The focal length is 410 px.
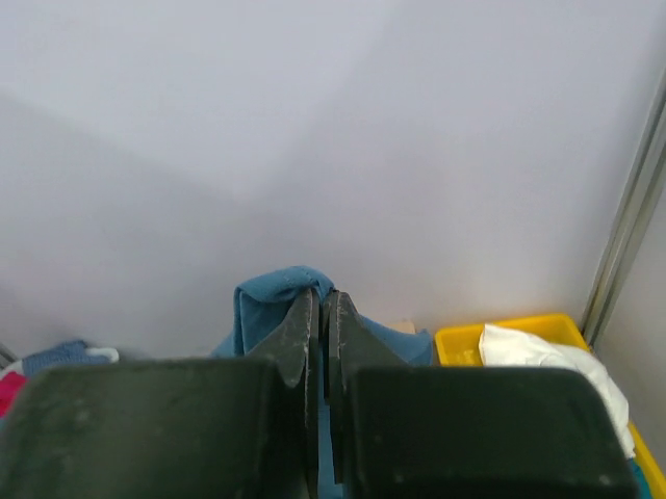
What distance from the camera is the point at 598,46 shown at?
1.513 ft

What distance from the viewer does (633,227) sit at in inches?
23.46

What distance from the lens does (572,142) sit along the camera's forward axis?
0.540 metres

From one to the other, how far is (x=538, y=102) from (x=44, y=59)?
0.607 metres

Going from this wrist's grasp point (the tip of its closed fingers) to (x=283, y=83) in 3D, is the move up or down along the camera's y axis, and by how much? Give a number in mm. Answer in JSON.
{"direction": "up", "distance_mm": 221}

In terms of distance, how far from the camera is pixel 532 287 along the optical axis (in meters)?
0.722

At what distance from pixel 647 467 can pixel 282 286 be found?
665mm

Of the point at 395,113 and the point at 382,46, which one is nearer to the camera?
the point at 382,46

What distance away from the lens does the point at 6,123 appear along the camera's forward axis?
0.538m

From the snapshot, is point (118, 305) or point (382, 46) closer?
point (382, 46)

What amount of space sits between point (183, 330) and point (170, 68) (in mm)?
511

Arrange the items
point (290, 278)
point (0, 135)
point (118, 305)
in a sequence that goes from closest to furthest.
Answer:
1. point (290, 278)
2. point (0, 135)
3. point (118, 305)

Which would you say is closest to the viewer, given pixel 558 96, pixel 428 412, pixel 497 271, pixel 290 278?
pixel 428 412

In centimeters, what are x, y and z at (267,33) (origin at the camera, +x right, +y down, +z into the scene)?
(-7.6, -24.6, 46.3)

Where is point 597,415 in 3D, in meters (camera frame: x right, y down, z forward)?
(0.021, 0.013, 0.032)

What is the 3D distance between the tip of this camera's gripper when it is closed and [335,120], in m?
0.421

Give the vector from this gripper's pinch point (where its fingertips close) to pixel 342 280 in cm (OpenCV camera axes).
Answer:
(1.7, 3.7, 56.6)

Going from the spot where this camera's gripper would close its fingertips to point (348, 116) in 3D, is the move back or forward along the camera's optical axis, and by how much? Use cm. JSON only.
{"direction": "forward", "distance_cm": 37.6}

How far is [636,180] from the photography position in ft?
1.845

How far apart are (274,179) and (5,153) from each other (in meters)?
0.377

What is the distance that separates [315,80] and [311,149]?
9.2 centimetres

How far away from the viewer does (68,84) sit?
505 millimetres

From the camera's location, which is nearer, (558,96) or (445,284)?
(558,96)

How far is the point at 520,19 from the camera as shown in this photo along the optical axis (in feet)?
1.464

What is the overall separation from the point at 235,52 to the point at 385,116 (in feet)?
0.649

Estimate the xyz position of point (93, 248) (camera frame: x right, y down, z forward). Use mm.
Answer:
(-405, 0, 679)

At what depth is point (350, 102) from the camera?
1.683 ft
